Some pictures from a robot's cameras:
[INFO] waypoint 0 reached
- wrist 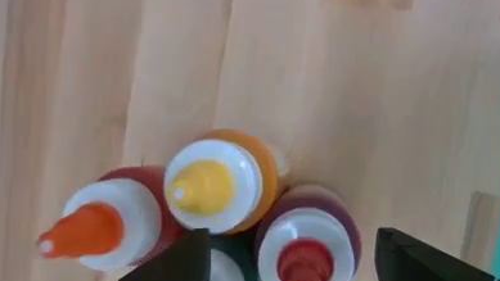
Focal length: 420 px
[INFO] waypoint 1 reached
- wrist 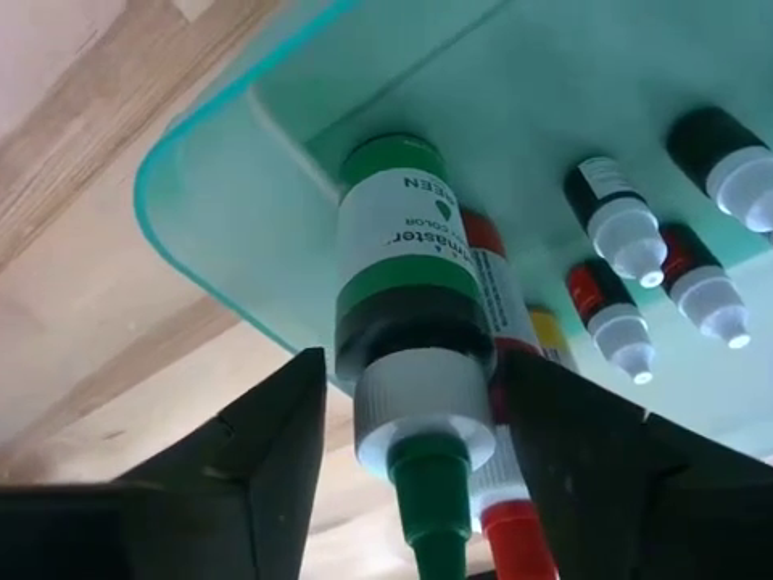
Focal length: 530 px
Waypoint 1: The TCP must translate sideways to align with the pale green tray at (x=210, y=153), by 6 cm to the left.
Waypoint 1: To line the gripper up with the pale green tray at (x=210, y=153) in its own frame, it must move 4 cm up.
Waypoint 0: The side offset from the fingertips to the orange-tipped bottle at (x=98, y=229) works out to 6 cm to the left.
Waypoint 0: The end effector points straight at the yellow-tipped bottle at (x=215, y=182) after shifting 2 cm to the left and 2 cm up.
